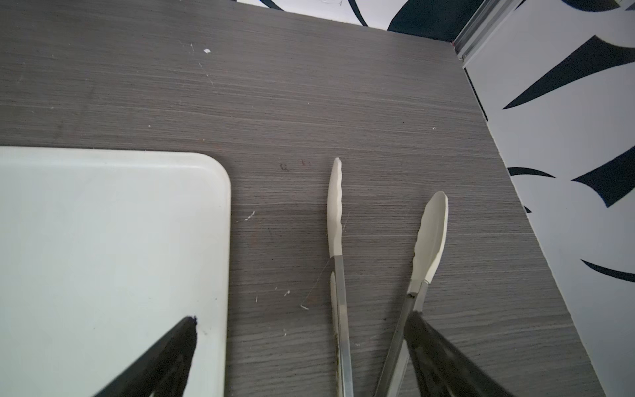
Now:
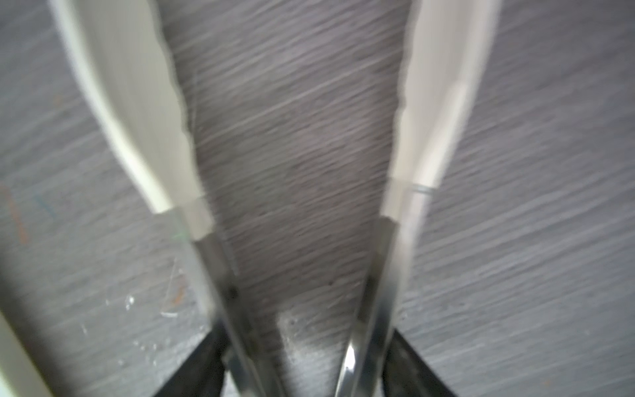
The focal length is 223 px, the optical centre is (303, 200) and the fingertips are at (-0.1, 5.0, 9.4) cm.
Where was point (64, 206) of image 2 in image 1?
[278, 237]
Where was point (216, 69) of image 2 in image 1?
[356, 214]
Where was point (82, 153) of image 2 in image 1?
[296, 220]
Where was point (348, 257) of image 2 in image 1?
[393, 309]
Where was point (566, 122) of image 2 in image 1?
[475, 283]
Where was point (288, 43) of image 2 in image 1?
[383, 217]
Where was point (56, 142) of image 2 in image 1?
[287, 212]
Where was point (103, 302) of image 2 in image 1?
[274, 288]
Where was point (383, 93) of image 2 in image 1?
[412, 246]
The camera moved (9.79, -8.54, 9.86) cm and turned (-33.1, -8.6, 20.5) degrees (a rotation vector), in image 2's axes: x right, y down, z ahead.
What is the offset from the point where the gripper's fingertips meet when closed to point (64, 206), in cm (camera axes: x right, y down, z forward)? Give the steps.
In image 1: (278, 237)
Lens distortion: small
With the camera's turn undone = (278, 237) rotated by (33.1, 8.6, -20.5) degrees = (302, 106)
Parallax in x = 302 − 64 = 238 px
Pixels from centre = 302 − 303 = -1 px
Depth = (focal length × move right − pixels from centre × move ahead) / parallax = (223 × 9.79 − (-1) × 9.86) / 238 = (2183.17 − (-9.86)) / 238 = 2193.03 / 238 = 9.2 cm
Right of the camera = (x − centre x) × depth / focal length = (64 − 303) × 9.2 / 223 = -9.9 cm
Down from the camera = (y − centre y) × depth / focal length = (206 − 200) × 9.2 / 223 = 0.2 cm
From the fingertips = (right, down, depth) − fingertips = (-9.9, 0.2, 9.2) − (-0.1, 5.0, 9.4) = (-9.8, -4.8, -0.2) cm
Would closing now pinch that exact spot? no
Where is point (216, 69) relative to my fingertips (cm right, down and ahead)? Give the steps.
In image 1: (356, 214)
Lens distortion: small
With the camera's turn undone = (356, 214) rotated by (33.1, 8.6, -20.5) degrees = (381, 40)
Parallax in x = 381 − 216 = 165 px
Pixels from centre = 381 − 303 = 78 px
Depth = (focal length × move right − pixels from centre × move ahead) / parallax = (223 × 9.79 − 78 × 9.86) / 165 = (2183.17 − 769.08) / 165 = 1414.09 / 165 = 8.6 cm
Right of the camera ≈ -3.3 cm
Down from the camera ≈ -4.7 cm
From the fingertips = (right, down, depth) − fingertips = (-3.3, -4.7, 8.6) − (-0.1, 5.0, 9.4) = (-3.2, -9.7, -0.8) cm
Would closing now pinch that exact spot? no
